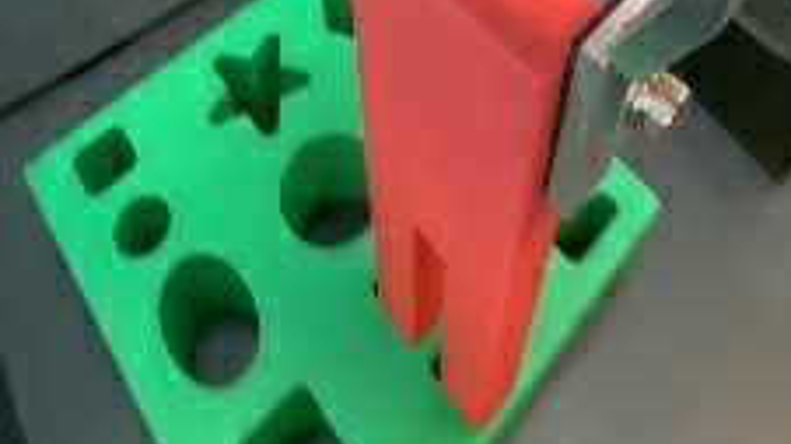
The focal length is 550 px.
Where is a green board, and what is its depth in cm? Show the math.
Location: (211, 194)
Edge pixels: (88, 123), (496, 442)
Size in the image = √((496 − 88)² + (442 − 123)²) = 518 px
True size ≈ 23.9 cm
Distance = focal length × true size ÷ size in the image = 550 × 23.9 ÷ 518 = 25.4 cm
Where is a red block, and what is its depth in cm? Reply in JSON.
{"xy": [463, 29], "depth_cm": 11.7}
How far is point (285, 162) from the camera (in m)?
0.281
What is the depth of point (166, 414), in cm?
22.6
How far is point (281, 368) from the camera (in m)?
0.236
